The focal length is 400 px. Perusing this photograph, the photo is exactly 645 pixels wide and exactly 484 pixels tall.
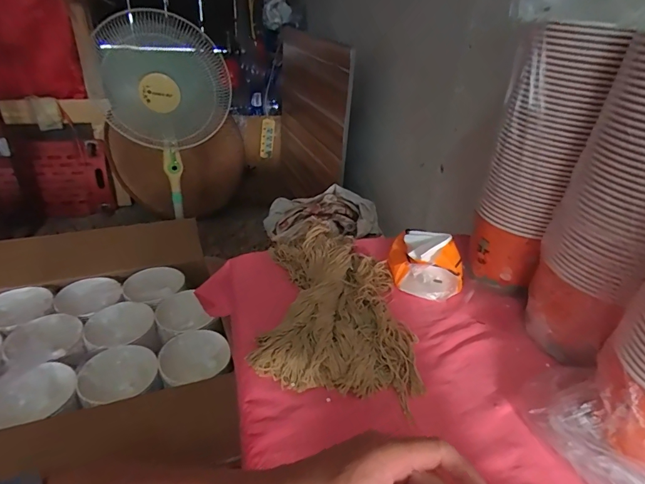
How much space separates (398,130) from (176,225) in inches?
38.45

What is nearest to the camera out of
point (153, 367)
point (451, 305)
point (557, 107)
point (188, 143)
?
point (557, 107)

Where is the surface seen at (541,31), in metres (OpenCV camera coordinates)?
(0.303, -0.291, 0.554)

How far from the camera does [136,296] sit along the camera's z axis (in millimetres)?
1112

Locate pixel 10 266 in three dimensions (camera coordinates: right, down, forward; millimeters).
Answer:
(-960, 76, 1229)

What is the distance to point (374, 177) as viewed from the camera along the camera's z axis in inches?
72.72

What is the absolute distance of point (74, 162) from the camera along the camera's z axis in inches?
85.21

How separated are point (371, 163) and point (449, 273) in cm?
119.1

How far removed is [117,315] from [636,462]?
3.568 feet

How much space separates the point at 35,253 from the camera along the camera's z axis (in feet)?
4.155

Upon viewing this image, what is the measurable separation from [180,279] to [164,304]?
100mm

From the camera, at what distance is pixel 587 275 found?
1.689 ft

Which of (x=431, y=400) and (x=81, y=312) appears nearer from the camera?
(x=431, y=400)

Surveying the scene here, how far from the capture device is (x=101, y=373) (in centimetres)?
92.2

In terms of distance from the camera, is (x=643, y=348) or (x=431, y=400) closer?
(x=643, y=348)

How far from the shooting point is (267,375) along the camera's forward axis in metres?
0.542

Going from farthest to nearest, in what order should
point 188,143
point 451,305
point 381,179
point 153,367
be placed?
point 381,179 > point 188,143 > point 153,367 > point 451,305

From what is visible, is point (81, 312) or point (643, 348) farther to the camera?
point (81, 312)

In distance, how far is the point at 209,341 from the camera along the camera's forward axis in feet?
3.352

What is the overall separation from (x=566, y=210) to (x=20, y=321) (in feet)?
4.026

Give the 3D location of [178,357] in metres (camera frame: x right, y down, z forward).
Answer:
(-0.365, 0.292, 1.015)

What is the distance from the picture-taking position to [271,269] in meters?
0.798

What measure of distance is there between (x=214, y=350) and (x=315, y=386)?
1.861 ft
